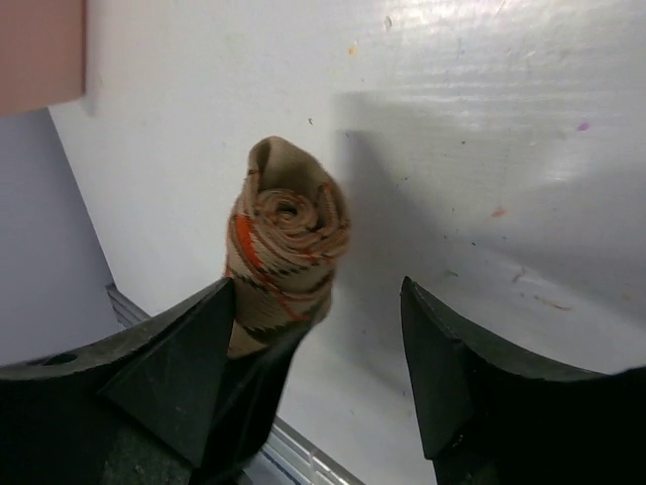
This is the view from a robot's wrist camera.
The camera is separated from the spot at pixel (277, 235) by 5.6 inches.
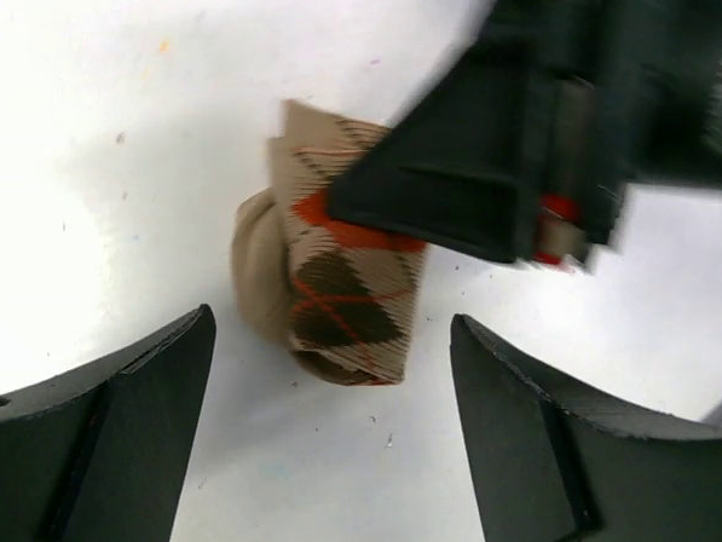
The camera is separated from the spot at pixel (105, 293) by 7.3 inches.
